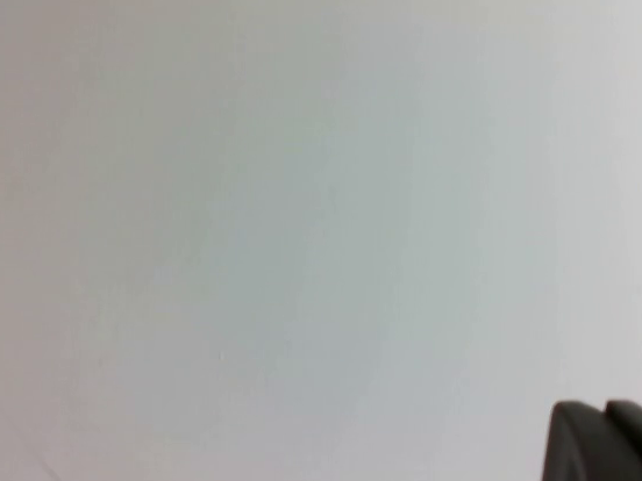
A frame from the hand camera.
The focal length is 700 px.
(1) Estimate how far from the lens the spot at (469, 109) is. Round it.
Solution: 42 cm
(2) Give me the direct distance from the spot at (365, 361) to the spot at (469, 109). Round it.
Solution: 16 cm
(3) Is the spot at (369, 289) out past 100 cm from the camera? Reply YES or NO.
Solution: NO
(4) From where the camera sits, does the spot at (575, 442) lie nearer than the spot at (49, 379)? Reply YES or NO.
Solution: YES
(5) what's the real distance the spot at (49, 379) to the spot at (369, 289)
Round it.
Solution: 19 cm
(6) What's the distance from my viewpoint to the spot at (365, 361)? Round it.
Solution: 41 cm
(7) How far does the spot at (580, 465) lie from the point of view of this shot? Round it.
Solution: 10 cm
